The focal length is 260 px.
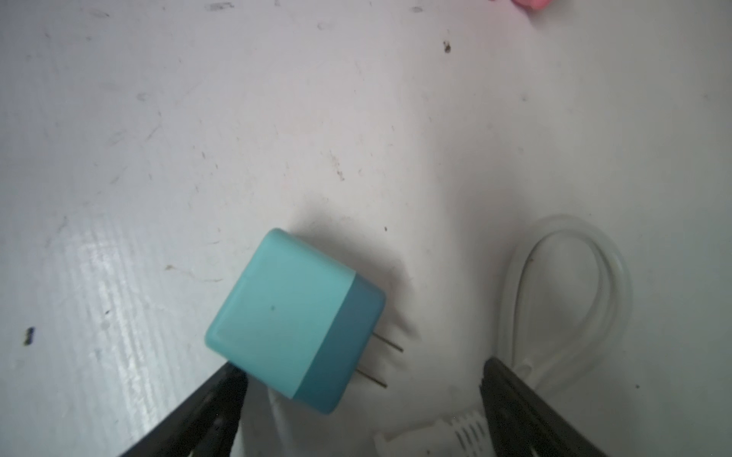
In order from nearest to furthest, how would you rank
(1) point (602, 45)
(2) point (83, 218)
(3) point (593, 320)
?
(2) point (83, 218) < (3) point (593, 320) < (1) point (602, 45)

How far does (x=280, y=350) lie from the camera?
3.10 inches

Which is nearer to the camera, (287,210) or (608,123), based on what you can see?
(287,210)

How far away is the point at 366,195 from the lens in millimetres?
116

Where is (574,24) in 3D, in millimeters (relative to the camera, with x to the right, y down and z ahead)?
(127, -113, 156)

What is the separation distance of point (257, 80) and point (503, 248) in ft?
0.45

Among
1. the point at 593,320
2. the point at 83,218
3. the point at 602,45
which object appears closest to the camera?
the point at 83,218

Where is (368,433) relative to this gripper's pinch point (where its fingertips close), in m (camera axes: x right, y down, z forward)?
(0.002, 0.029, 0.010)

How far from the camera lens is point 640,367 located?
0.14 m

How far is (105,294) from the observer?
0.301 ft

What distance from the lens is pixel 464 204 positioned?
0.12m

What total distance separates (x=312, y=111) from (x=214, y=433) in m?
0.12

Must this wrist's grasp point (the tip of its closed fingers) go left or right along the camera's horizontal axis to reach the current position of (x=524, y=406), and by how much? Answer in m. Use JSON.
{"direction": "right", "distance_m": 0.045}

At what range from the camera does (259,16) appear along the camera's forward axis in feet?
0.38

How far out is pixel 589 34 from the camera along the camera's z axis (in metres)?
0.16

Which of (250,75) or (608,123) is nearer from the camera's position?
(250,75)

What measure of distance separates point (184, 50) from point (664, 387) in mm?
280

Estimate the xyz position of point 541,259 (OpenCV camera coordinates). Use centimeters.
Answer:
(8.9, 1.7, 13.0)

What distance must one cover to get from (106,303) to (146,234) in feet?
0.08

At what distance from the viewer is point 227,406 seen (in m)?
0.08

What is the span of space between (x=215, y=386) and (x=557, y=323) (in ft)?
0.49

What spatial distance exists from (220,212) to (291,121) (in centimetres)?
4.7

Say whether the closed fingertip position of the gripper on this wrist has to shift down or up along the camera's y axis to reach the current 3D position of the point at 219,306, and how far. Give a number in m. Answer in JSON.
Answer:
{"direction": "up", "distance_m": 0.021}

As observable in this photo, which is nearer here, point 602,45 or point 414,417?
point 414,417

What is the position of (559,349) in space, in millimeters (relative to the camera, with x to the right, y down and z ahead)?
(95, 57, 126)

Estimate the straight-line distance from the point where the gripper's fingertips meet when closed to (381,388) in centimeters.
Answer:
2.0

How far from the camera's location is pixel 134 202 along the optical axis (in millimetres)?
97
